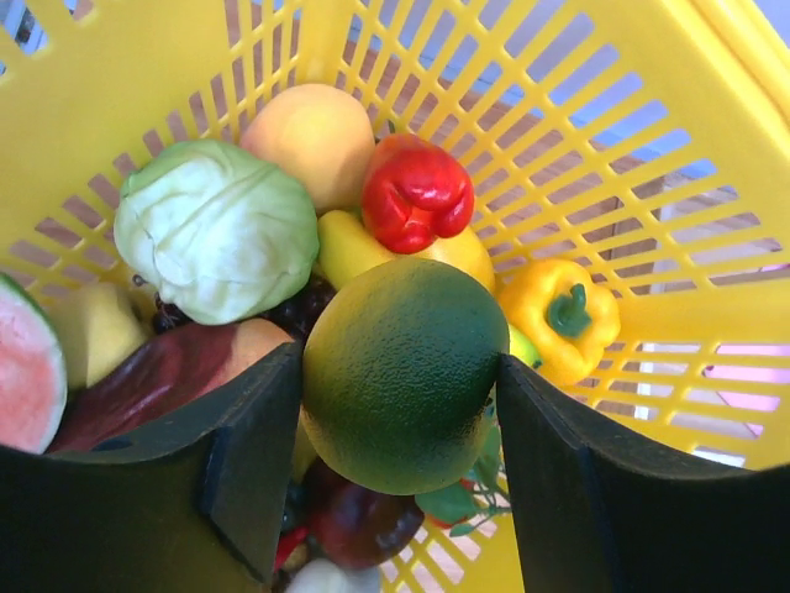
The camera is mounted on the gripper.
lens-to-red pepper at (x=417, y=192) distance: 25.2 cm
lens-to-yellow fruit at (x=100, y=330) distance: 25.7 cm
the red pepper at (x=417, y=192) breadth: 6.3 cm
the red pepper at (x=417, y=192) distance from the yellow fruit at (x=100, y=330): 18.5 cm
